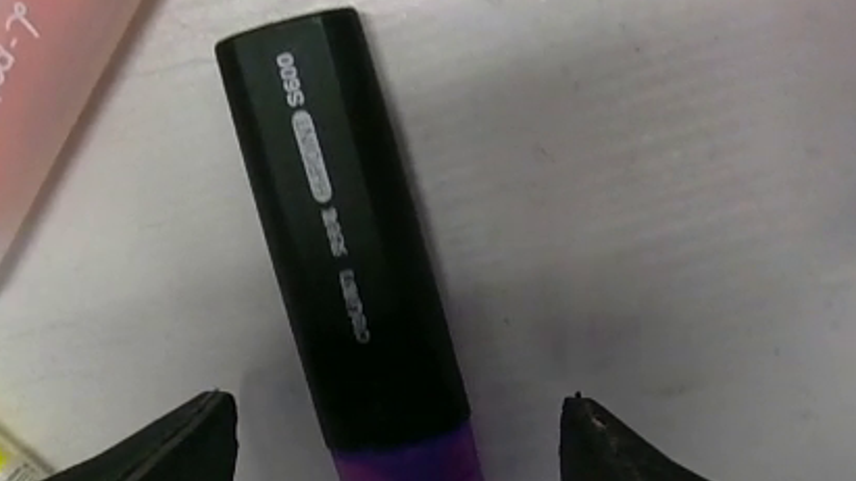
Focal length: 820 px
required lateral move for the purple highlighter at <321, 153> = left
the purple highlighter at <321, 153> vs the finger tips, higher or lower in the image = higher
